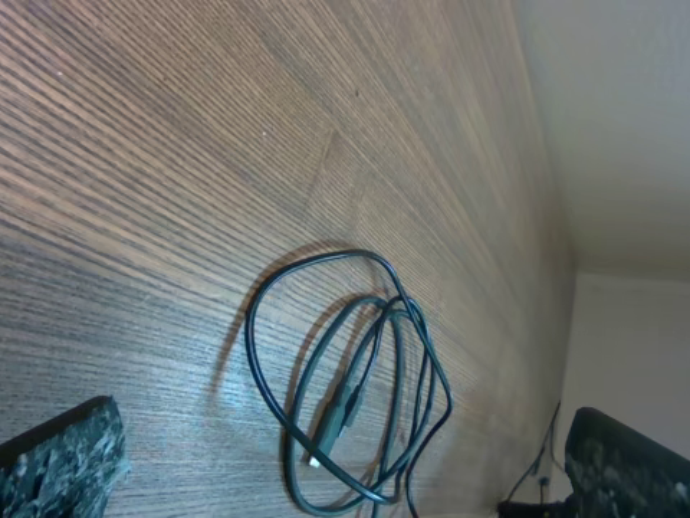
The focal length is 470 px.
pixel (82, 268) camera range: 125 mm
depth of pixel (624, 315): 964 mm
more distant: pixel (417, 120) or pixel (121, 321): pixel (417, 120)
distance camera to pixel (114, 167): 131 mm
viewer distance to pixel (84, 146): 123 mm
